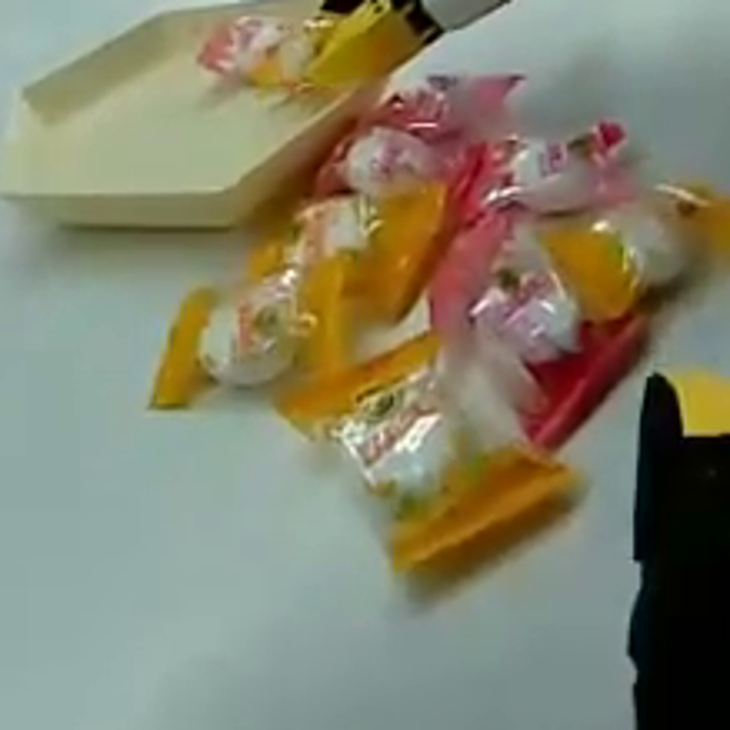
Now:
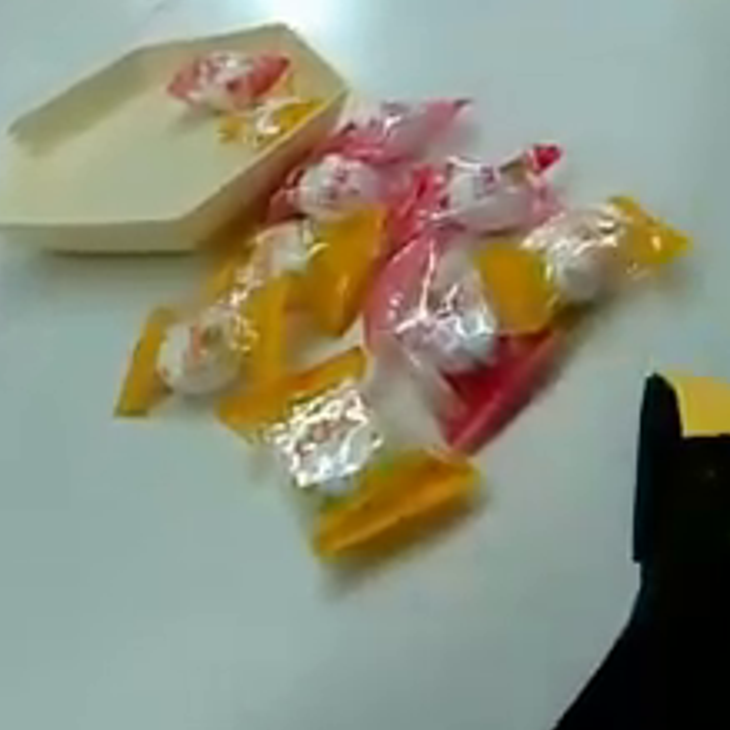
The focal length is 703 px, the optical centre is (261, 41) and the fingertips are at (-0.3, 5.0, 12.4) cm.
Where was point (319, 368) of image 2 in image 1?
[387, 356]
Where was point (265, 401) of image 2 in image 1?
[329, 393]
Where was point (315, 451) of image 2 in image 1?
[388, 449]
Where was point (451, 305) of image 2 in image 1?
[528, 288]
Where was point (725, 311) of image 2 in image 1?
out of view
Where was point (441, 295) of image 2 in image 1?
[518, 277]
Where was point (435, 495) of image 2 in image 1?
[524, 497]
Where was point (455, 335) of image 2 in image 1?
[539, 320]
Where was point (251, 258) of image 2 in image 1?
[301, 235]
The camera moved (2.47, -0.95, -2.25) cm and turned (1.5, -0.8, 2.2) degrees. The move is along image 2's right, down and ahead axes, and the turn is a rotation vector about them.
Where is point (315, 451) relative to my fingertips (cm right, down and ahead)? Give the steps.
Same point in image 1: (388, 449)
Lens distortion: too large to triangulate
Depth by eye: about 17.7 cm
Right of the camera: about 1.5 cm
Down from the camera: about 11.8 cm
From the fingertips = (right, down, depth) - fingertips = (1.5, 11.8, 17.7) - (-0.3, 5.0, 12.4) = (1.8, 6.8, 5.3) cm
Between the fingers? no
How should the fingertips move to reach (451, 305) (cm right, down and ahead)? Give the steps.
Same point in image 1: (528, 288)
Lens distortion: too large to triangulate
Depth by eye: about 21.0 cm
Right of the camera: about 6.2 cm
Down from the camera: about 8.5 cm
From the fingertips = (right, down, depth) - fingertips = (6.2, 8.5, 21.0) - (-0.3, 5.0, 12.4) = (6.5, 3.5, 8.6) cm
Between the fingers? no
